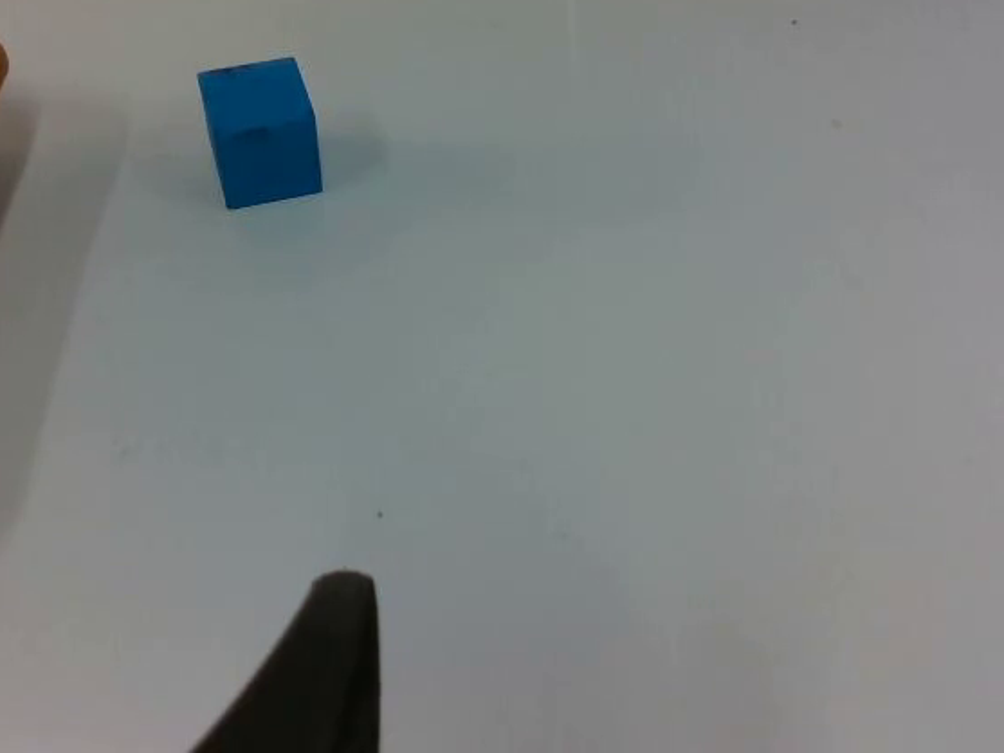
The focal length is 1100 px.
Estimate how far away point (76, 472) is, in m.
0.458
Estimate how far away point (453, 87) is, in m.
0.622
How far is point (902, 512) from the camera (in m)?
0.444
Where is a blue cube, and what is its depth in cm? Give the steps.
Location: (256, 105)
Endpoints: (250, 64), (275, 199)
Size in the image = √((275 − 250)² + (199 − 64)²) = 137 px
Physical size ≈ 6.7 cm
Depth = focal length × physical size / size in the image = 1100 × 6.7 / 137 = 53.8 cm
